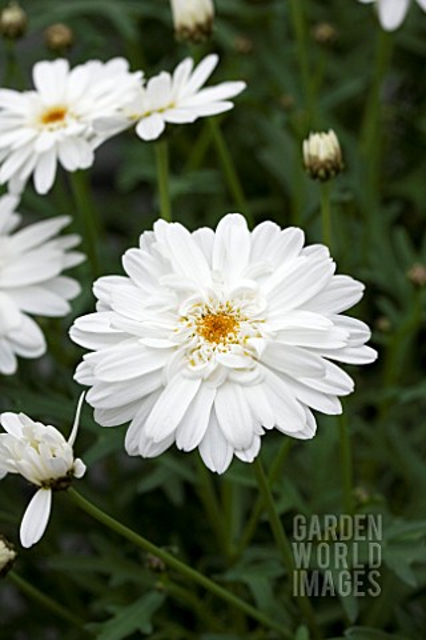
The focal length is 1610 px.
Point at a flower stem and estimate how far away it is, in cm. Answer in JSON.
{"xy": [374, 131], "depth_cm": 45.0}
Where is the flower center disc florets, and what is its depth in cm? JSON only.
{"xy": [218, 332], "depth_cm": 31.9}
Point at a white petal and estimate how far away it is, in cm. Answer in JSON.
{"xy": [196, 419], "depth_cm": 30.5}
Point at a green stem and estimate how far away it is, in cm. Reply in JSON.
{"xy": [229, 171], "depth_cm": 40.9}
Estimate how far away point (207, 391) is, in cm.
30.9
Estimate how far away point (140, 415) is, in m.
0.31
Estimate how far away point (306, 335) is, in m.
0.31
